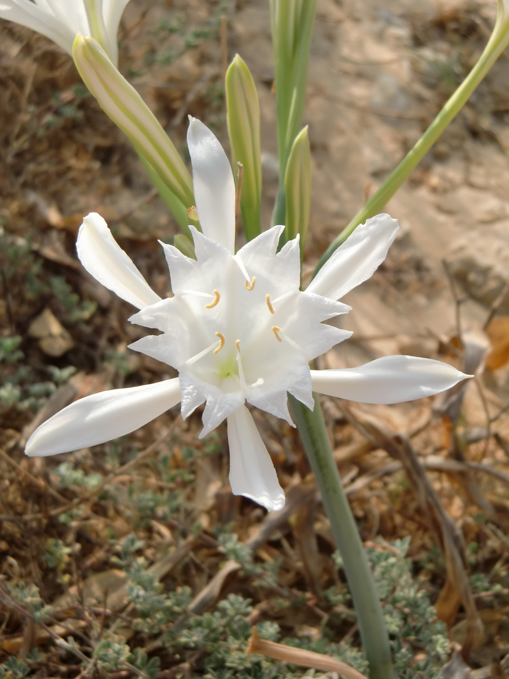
Check which of the spot at pixel (12, 566) and the spot at pixel (138, 124) is farther from the camera.
The spot at pixel (12, 566)
What distance separates the white petal at (388, 380) from the camera?
23.5 cm
Estimate depth: the spot at pixel (189, 332).
23.6 cm
